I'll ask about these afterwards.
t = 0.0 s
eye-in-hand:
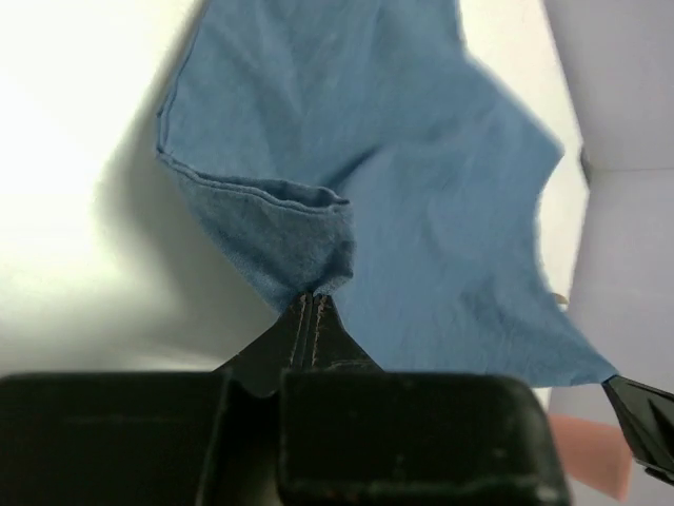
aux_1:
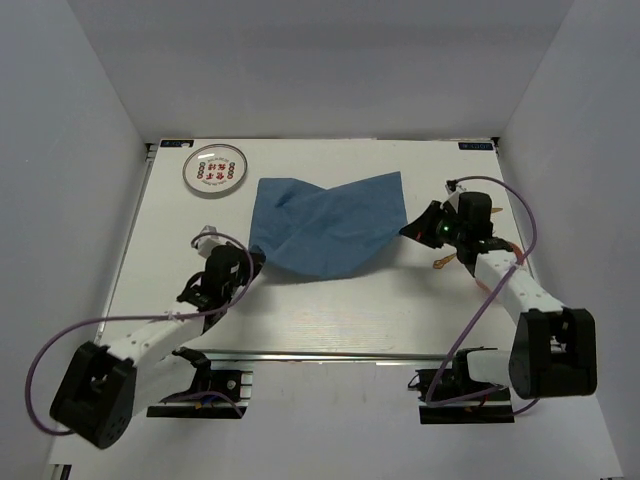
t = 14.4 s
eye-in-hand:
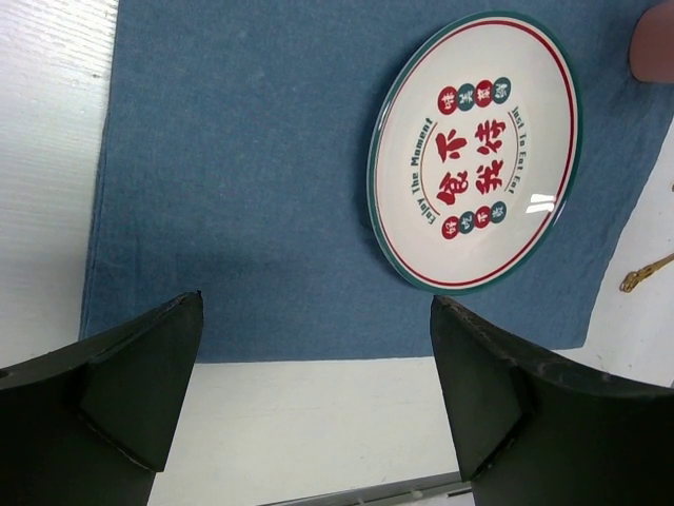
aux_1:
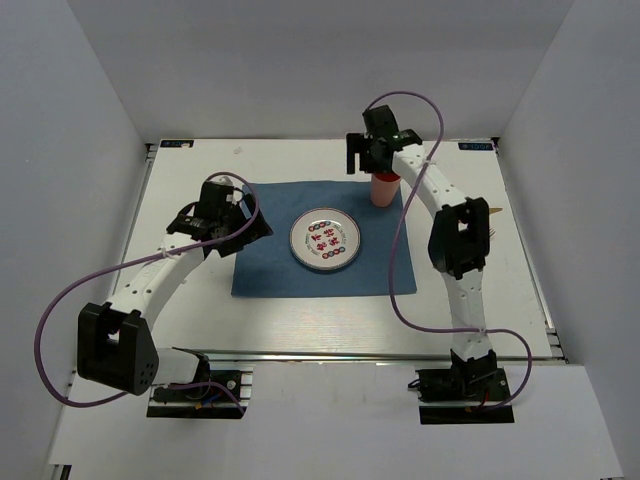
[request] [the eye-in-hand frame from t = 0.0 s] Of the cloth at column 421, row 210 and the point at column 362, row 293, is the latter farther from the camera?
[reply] nope
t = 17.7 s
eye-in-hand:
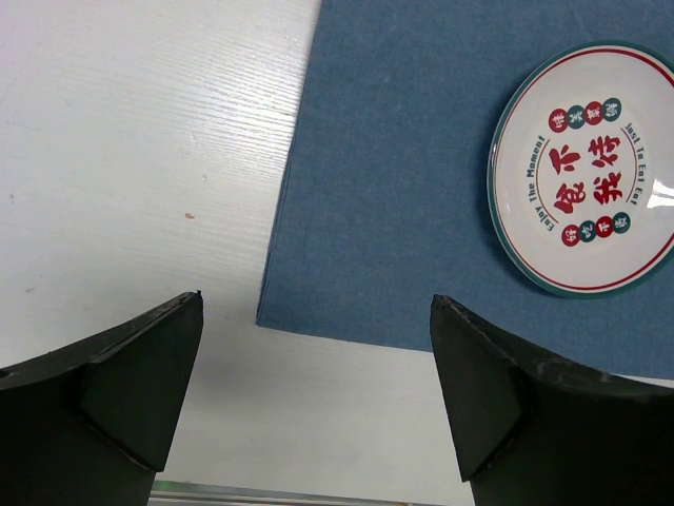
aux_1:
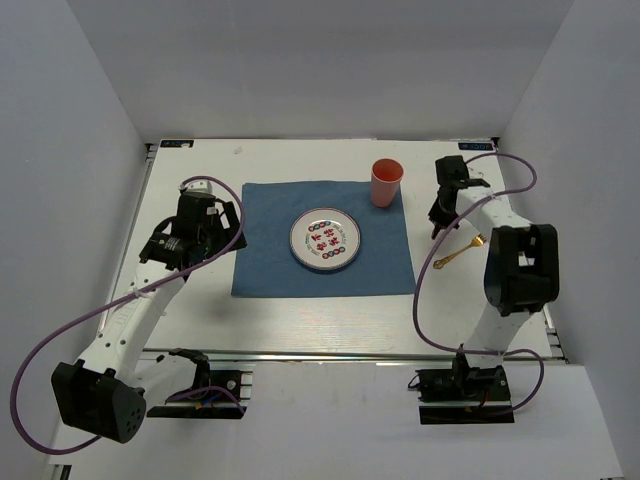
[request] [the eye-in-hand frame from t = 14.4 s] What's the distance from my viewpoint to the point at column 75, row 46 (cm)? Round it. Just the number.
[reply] 19
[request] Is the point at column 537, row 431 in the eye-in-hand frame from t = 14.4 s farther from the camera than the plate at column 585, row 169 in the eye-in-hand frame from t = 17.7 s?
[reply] nope
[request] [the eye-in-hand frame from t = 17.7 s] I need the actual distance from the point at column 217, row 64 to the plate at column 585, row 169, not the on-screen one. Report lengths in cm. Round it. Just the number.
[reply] 30
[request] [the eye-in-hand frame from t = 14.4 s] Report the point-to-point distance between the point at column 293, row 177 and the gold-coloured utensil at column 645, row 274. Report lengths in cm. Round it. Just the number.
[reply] 46
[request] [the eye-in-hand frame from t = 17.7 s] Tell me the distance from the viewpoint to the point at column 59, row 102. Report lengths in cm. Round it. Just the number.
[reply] 27
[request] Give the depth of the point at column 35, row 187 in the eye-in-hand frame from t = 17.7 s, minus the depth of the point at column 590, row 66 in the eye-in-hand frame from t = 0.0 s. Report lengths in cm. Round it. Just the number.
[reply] -33
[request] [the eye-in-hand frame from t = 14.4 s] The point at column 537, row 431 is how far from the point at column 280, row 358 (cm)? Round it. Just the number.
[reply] 24
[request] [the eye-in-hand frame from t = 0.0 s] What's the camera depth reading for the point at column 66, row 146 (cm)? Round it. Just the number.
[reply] 16
